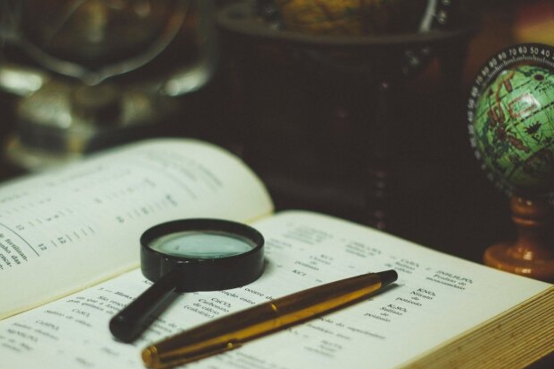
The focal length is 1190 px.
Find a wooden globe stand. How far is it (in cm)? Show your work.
Pixel: (531, 245)
Edges: (511, 197), (547, 281)
Span in pixels = √((547 - 511)² + (281 - 197)²) = 91 px
True span ≈ 5.0 cm
Depth = focal length · true span / span in pixels = 1190 · 5.0 / 91 = 65.4 cm
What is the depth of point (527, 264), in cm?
65.0
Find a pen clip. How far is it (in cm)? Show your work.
Pixel: (183, 357)
Edges: (143, 362), (241, 345)
Span in pixels = √((241 - 143)² + (362 - 345)²) = 99 px
True span ≈ 4.5 cm
Depth = focal length · true span / span in pixels = 1190 · 4.5 / 99 = 54.1 cm
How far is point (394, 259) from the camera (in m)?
0.657
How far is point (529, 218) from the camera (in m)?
0.651
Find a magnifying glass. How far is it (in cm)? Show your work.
Pixel: (189, 266)
Edges: (109, 321), (253, 228)
Span in pixels = √((253 - 109)² + (321 - 228)²) = 171 px
True span ≈ 8.9 cm
Depth = focal length · true span / span in pixels = 1190 · 8.9 / 171 = 61.9 cm
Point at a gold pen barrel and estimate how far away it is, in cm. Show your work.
Pixel: (261, 320)
Edges: (143, 360), (394, 274)
Span in pixels = √((394 - 143)² + (360 - 274)²) = 265 px
True span ≈ 12.6 cm
Depth = focal length · true span / span in pixels = 1190 · 12.6 / 265 = 56.6 cm
